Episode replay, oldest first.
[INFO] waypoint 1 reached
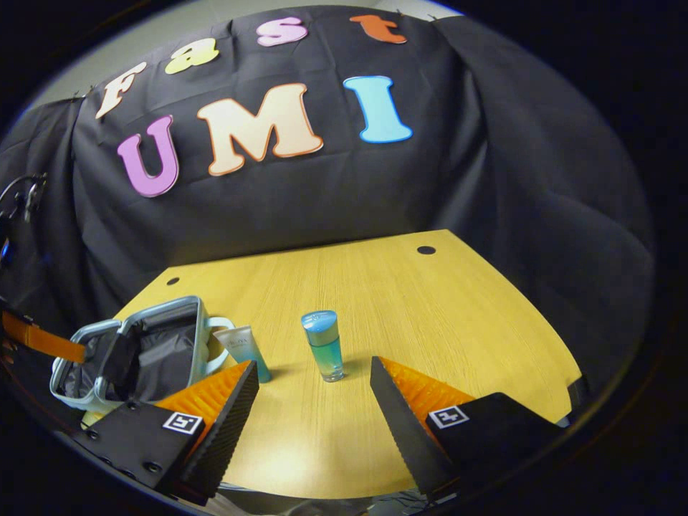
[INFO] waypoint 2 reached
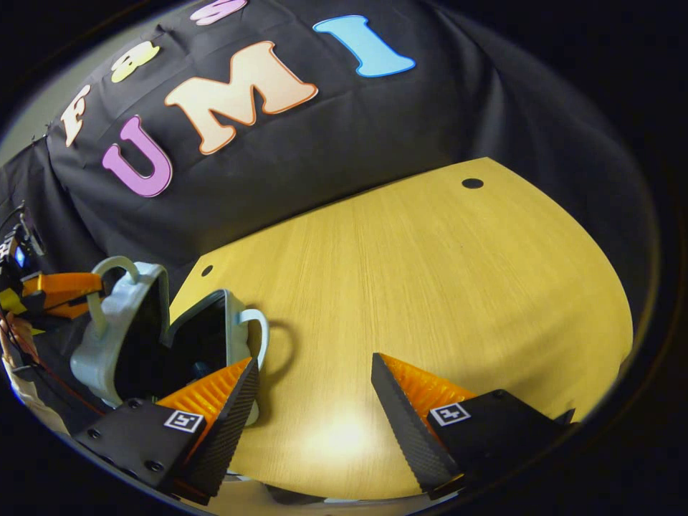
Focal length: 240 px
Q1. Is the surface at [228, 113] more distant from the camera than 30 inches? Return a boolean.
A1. False

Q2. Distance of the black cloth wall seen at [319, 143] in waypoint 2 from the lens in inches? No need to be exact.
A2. 22 inches.

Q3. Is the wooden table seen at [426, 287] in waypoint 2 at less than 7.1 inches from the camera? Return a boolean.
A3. False

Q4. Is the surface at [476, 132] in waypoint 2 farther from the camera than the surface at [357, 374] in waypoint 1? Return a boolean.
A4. True

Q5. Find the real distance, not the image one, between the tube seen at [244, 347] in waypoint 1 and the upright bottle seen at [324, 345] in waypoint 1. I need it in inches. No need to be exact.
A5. 4 inches.

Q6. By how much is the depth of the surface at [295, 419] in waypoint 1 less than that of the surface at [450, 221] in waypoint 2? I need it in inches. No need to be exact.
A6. 9 inches.

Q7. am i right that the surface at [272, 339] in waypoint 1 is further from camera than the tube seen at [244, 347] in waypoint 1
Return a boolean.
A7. True

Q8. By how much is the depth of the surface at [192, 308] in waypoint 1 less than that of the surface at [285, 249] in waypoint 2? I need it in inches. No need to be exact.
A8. 8 inches.

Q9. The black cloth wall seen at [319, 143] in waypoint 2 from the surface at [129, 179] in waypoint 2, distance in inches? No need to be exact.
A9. 27 inches.

